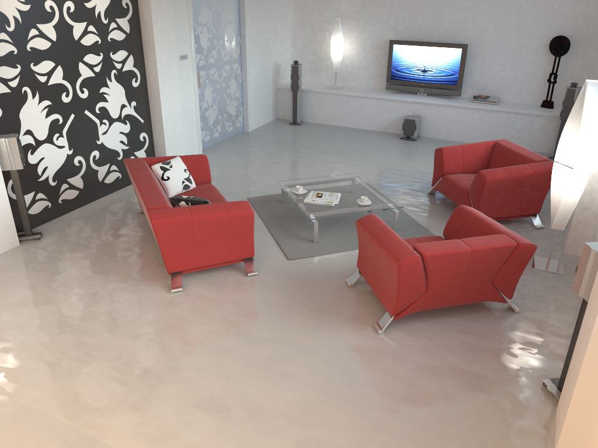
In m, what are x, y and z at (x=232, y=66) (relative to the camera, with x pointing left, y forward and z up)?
(1.13, 8.76, 2.66)

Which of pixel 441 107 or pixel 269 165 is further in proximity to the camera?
pixel 441 107

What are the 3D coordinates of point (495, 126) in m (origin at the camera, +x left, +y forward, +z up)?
(-3.29, 8.68, 1.64)

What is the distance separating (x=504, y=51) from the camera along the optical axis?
8.73 meters

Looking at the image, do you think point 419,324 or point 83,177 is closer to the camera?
point 419,324

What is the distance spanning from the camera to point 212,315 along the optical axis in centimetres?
429

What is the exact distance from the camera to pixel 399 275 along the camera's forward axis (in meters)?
3.80

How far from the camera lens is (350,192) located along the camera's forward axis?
601cm

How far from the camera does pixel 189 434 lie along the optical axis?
124 inches

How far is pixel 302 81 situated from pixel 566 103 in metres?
4.93

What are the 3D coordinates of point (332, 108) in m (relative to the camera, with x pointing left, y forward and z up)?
(-0.64, 9.84, 2.20)

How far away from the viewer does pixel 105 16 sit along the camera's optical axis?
605 centimetres

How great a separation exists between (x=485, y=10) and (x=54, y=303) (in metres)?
7.91

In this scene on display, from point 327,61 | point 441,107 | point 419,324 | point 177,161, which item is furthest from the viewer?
point 327,61

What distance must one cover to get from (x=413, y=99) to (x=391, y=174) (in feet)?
7.45

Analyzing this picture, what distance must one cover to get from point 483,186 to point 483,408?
9.15 feet

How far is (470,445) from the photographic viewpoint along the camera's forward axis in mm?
3111

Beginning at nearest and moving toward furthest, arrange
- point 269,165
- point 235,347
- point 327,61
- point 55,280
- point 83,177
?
point 235,347
point 55,280
point 83,177
point 269,165
point 327,61

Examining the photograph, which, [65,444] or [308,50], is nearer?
[65,444]

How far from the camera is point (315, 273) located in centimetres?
492

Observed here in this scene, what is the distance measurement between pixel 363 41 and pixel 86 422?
8.36 meters

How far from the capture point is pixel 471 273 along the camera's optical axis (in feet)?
13.0

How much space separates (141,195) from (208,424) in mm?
2287
